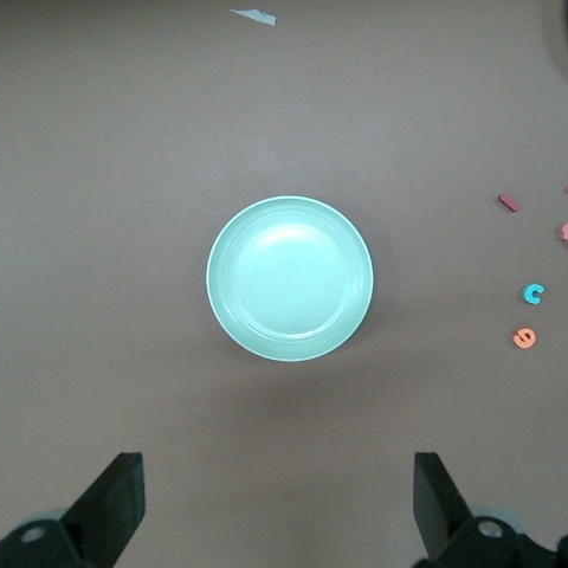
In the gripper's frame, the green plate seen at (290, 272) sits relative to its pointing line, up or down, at 5 centimetres up.
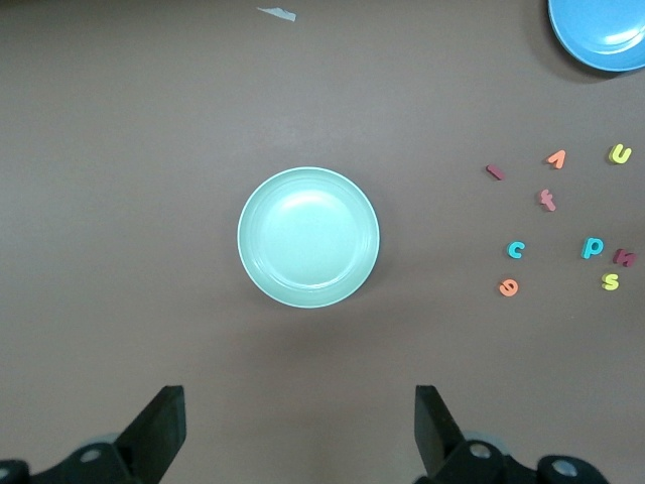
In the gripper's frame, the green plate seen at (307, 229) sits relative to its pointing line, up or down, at 5 centimetres up.
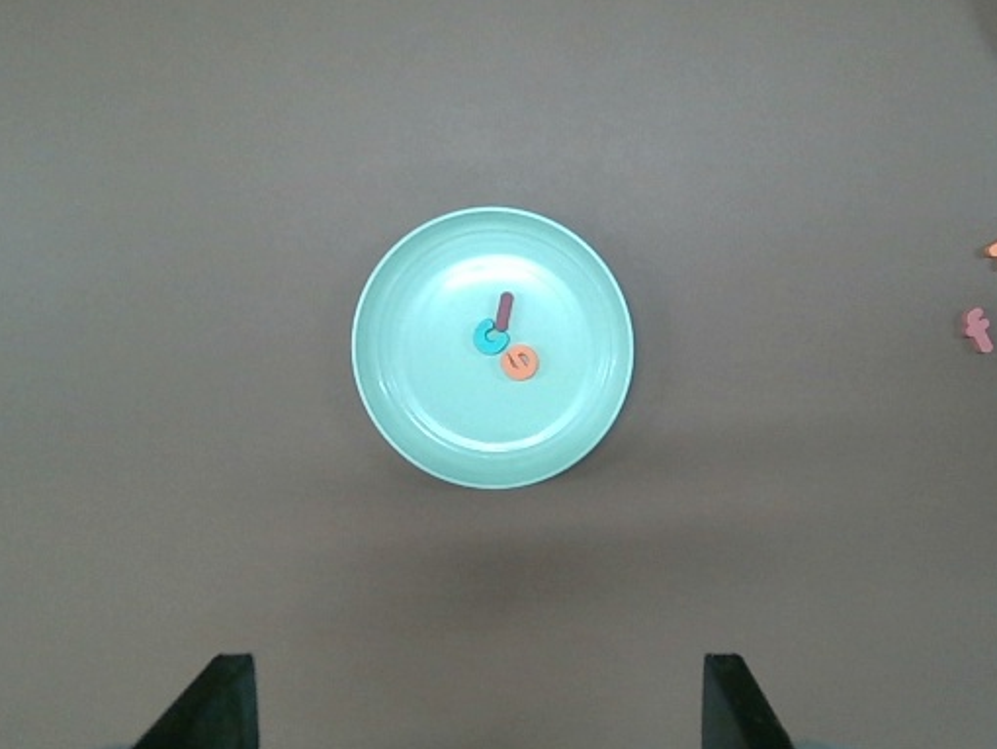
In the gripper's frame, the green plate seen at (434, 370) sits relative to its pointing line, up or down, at 4 centimetres up.
